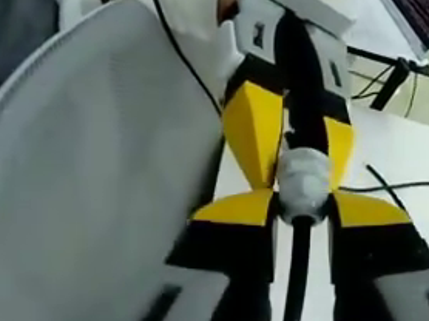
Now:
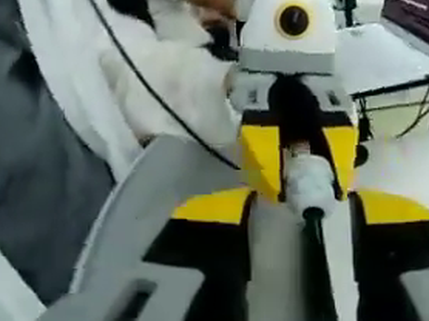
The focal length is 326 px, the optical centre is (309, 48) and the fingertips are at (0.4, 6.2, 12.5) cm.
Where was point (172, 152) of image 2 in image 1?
[130, 18]
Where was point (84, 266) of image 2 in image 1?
out of view
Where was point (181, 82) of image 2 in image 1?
out of view
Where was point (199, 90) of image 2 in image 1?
out of view
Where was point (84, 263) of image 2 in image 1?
out of view
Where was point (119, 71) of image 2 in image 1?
out of view
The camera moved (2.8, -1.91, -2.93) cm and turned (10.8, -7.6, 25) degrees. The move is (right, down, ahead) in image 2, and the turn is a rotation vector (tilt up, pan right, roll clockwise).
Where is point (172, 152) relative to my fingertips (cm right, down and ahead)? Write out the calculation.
Same point in image 1: (130, 18)
Lens distortion: too large to triangulate
Estimated depth ~ 28.8 cm
Right of the camera ~ -13.5 cm
Down from the camera ~ 10.1 cm
Offset = (right, down, depth) - fingertips = (-13.5, 10.1, 28.8) - (0.4, 6.2, 12.5) = (-13.9, 3.9, 16.3) cm
If I closed now, would that point be between the fingertips? no
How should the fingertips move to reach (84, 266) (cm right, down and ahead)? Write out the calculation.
Same point in image 1: out of view, so can't triangulate
Estimated depth ~ 13.6 cm
Right of the camera ~ -14.6 cm
Down from the camera ~ 14.1 cm
Offset = (right, down, depth) - fingertips = (-14.6, 14.1, 13.6) - (0.4, 6.2, 12.5) = (-15.0, 7.9, 1.1) cm
If I closed now, would that point be between the fingertips? no
